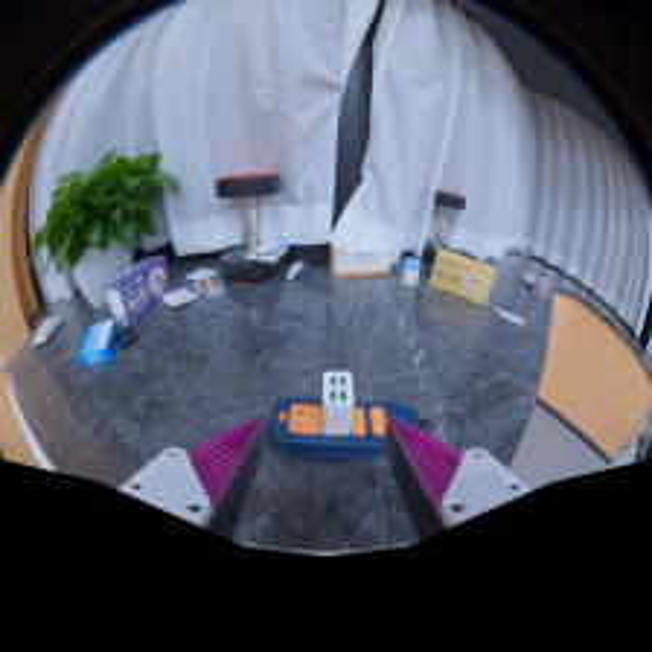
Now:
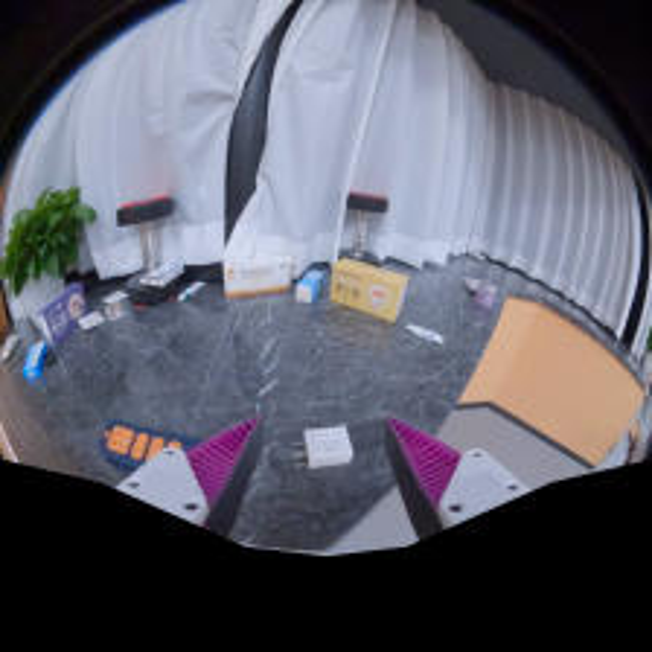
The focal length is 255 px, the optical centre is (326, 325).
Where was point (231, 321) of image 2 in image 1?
[355, 299]
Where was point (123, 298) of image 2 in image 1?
[213, 275]
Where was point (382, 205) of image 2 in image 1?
[462, 202]
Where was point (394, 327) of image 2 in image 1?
[487, 311]
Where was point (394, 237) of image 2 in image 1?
[463, 231]
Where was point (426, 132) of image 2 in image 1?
[489, 139]
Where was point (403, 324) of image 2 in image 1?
[492, 308]
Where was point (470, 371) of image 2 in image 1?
[545, 348]
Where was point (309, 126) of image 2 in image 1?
[412, 127]
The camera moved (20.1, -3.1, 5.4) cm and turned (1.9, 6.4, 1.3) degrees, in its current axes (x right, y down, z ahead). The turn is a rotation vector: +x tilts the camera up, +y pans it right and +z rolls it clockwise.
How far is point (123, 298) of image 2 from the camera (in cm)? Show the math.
Match in image 1: (213, 275)
Lens distortion: too large to triangulate
Depth ≈ 55.1 cm
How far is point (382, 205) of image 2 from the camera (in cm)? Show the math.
Match in image 1: (462, 202)
Lens distortion: too large to triangulate
Depth ≈ 72.3 cm
